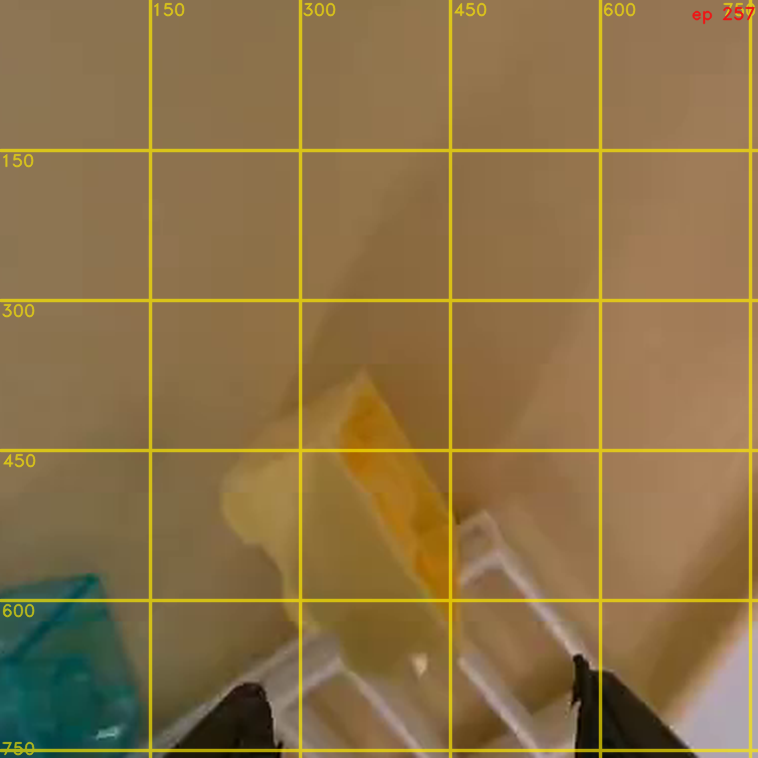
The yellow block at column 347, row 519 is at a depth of 9 centimeters.
